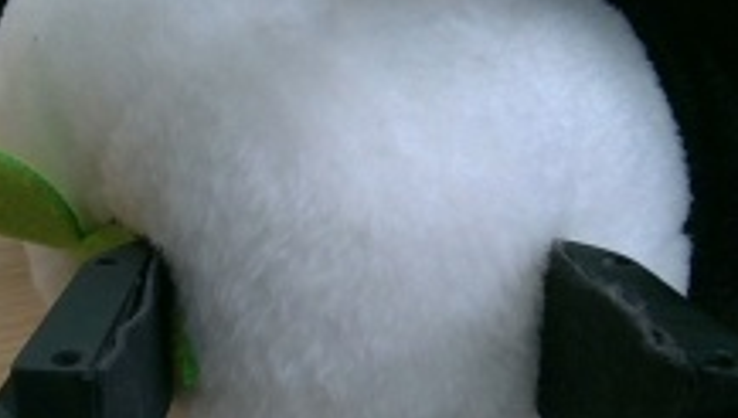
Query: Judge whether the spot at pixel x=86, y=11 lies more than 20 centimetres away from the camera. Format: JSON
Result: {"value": false}
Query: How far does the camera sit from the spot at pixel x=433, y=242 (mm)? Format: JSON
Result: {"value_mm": 104}
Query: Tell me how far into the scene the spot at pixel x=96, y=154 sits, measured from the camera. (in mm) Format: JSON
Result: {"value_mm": 100}
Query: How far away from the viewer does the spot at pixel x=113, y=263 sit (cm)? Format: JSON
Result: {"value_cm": 8.9}
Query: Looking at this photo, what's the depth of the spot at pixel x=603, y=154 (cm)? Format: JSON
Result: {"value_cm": 11.6}
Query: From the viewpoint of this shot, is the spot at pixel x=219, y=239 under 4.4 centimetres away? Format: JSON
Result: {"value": false}
